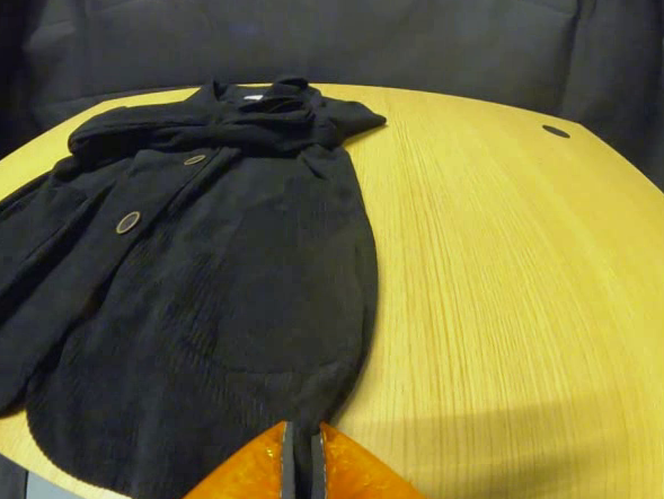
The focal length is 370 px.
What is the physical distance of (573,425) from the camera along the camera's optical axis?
0.456ft

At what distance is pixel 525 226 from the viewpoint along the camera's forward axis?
11.65 inches

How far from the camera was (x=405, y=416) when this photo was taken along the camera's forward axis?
0.15m

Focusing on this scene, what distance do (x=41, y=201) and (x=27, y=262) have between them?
0.419ft

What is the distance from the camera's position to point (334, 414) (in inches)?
5.78

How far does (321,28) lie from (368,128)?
50.1cm

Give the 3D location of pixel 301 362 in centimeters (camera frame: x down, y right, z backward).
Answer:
(5.8, -1.3, -16.3)

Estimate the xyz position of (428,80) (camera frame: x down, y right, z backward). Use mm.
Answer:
(-448, 228, -759)

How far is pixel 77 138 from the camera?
12.60 inches

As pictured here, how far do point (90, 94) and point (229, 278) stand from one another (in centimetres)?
113.5

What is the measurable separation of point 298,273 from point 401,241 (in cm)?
8.8

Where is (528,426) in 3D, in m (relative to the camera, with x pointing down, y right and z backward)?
(0.089, 0.098, -0.141)

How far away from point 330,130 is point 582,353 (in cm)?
32.8

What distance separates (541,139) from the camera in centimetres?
53.5

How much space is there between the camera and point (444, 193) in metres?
0.33

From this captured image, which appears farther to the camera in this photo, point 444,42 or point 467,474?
point 444,42

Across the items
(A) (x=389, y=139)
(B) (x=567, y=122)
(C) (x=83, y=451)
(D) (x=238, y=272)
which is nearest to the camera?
(C) (x=83, y=451)

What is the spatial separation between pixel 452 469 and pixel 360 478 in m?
0.06

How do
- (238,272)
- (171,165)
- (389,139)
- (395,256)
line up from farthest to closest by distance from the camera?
(389,139) > (171,165) > (395,256) > (238,272)

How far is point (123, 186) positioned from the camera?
0.950 feet

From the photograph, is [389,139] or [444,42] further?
[444,42]

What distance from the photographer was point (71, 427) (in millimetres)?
121

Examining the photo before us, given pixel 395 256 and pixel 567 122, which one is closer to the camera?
pixel 395 256
